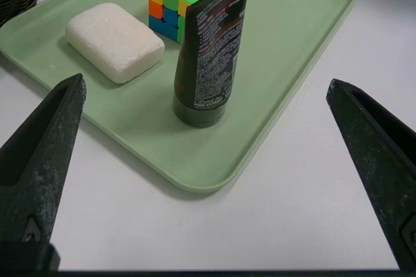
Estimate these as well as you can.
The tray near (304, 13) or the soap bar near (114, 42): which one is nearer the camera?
The soap bar
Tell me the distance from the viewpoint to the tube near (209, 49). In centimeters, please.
21.6 centimeters
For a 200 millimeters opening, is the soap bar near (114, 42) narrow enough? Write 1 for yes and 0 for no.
1
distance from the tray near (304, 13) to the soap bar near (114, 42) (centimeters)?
24.1 centimeters
